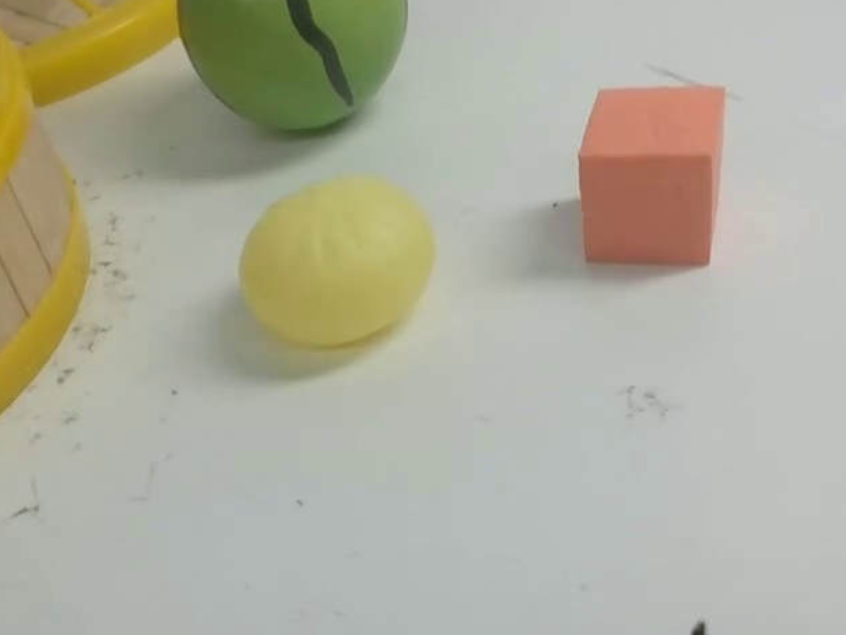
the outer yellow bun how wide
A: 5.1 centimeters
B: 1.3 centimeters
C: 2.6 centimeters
A
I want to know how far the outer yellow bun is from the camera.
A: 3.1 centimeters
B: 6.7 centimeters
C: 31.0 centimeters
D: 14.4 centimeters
C
